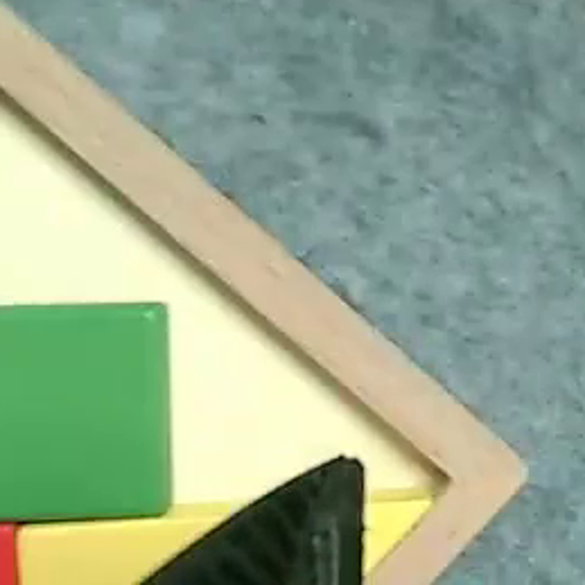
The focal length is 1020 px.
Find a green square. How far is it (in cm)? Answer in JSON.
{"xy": [57, 387], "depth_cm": 16.5}
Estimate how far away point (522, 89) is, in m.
0.173
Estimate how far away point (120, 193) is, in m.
0.169
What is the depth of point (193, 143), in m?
0.172
